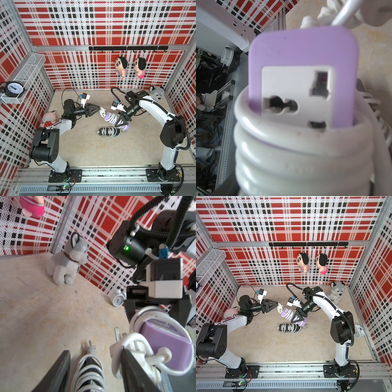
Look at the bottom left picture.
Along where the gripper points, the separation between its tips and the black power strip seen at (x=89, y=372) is 9 cm.
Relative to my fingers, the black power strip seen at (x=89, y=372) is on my left.
